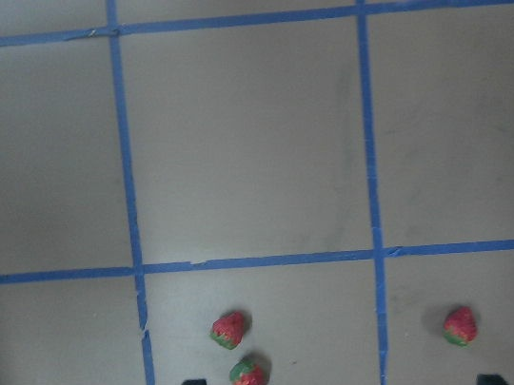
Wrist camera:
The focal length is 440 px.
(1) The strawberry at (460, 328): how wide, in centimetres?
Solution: Around 3.2 centimetres, I'd say.
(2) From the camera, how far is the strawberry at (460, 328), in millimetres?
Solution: The strawberry at (460, 328) sits about 422 millimetres away.
